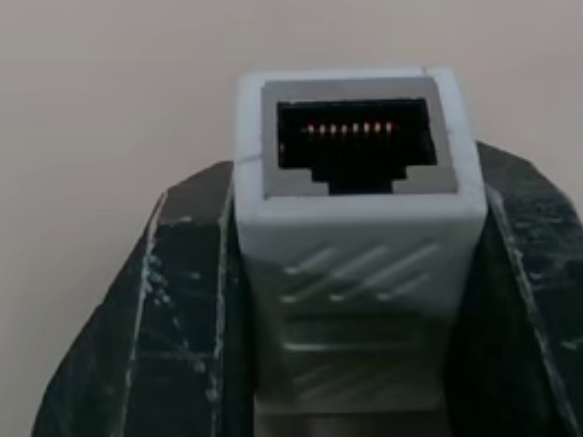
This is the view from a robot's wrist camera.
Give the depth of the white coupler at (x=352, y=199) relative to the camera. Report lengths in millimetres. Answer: 73
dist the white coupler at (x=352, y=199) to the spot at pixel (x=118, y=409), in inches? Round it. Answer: 1
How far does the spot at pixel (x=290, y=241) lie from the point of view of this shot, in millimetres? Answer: 73
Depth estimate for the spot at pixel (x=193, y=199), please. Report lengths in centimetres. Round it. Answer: 8
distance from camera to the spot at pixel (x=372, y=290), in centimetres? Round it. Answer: 8
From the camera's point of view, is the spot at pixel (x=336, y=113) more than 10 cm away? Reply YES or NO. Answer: NO
